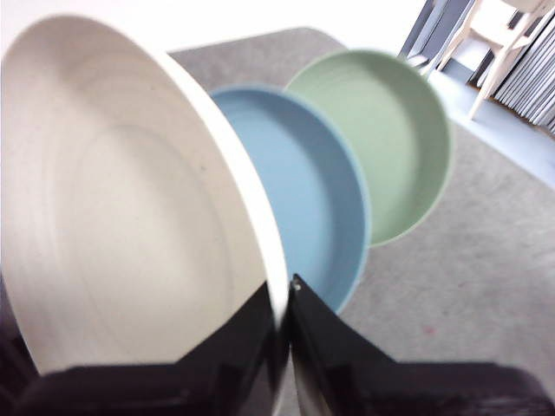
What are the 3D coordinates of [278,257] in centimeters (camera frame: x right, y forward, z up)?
(-0.1, 10.5, -1.3)

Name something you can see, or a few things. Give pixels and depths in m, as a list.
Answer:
- yellow plate (122, 209): 0.183 m

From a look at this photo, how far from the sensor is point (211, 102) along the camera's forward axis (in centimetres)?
10.6

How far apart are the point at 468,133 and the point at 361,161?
42.8 centimetres

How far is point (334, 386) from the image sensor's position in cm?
6.7

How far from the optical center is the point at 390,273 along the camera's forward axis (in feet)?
1.488

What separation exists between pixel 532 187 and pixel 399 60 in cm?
45.5

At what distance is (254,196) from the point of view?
0.102 meters

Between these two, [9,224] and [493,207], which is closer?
[9,224]

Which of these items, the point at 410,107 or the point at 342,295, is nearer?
the point at 342,295

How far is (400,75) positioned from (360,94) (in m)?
0.043

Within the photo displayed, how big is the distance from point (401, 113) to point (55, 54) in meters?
0.319

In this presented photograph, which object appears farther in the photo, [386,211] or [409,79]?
[386,211]

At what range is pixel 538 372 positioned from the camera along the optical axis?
1.392 ft

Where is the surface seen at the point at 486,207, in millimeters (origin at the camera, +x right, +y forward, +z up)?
(309, 602, 2)

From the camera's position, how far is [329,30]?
3.142 ft

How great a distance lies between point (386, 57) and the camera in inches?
15.05

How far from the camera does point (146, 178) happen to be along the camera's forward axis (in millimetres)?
172
